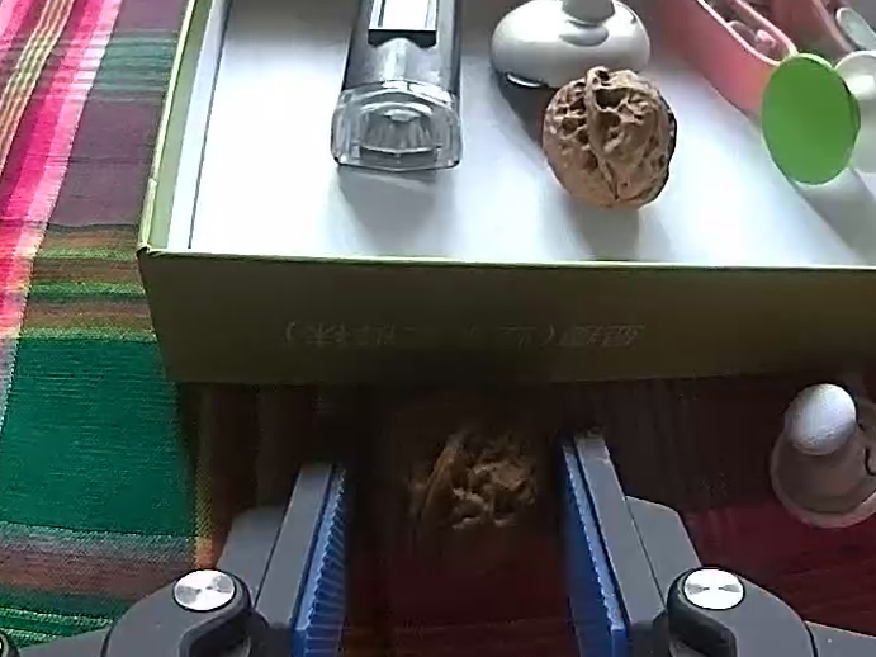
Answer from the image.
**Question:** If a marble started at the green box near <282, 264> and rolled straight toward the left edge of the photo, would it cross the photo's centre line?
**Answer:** No

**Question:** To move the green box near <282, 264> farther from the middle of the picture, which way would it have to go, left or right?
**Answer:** Left

